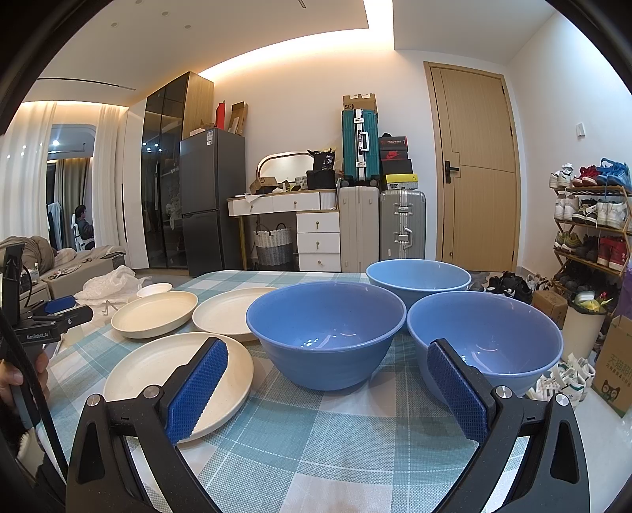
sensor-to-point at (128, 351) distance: 1.0 feet
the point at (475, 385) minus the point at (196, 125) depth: -7.2 feet
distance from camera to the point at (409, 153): 6.9 feet
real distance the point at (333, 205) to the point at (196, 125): 6.8 feet
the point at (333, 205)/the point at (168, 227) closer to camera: The point at (333, 205)
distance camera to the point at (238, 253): 8.4 feet
